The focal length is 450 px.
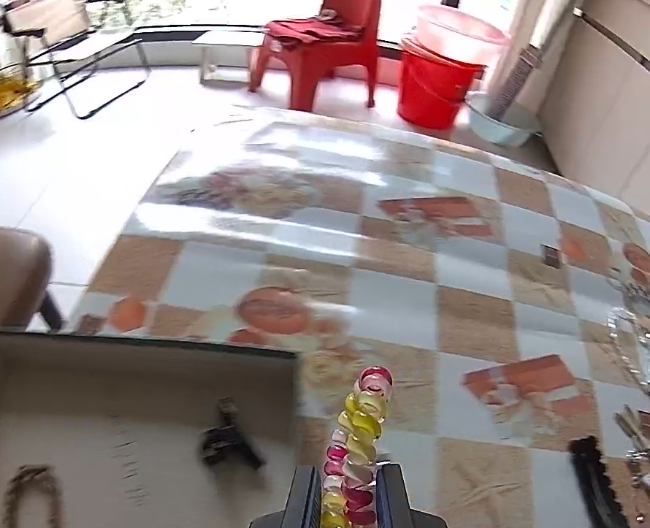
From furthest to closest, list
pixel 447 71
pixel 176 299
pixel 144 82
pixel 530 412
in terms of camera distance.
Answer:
pixel 144 82 → pixel 447 71 → pixel 176 299 → pixel 530 412

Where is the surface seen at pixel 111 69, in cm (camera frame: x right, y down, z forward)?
(-106.1, -103.3, 195.5)

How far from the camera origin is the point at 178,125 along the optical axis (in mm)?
1577

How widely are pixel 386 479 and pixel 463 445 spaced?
0.591 ft

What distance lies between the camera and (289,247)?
355 millimetres

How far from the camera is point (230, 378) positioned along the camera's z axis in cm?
25.7

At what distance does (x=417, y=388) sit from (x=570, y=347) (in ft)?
0.471

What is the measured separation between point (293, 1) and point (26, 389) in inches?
83.71

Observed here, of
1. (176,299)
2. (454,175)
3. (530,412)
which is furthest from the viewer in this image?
(454,175)

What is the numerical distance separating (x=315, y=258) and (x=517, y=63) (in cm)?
167.1

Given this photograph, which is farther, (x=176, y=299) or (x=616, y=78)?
(x=616, y=78)

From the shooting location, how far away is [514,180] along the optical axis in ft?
1.508

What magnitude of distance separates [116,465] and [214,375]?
0.262ft

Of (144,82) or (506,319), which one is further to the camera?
(144,82)

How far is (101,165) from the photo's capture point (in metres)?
1.379

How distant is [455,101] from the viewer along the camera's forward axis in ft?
5.378

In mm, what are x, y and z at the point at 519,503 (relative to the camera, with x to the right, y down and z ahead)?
(120, 142, 228)

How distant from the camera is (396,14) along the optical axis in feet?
5.980

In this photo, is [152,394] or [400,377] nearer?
[152,394]

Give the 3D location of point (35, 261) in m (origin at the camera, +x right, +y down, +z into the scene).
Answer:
(-0.373, -0.023, 0.499)

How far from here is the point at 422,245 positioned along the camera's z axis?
1.229ft

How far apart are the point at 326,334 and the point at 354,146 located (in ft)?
0.769

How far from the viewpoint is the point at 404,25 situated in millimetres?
1842
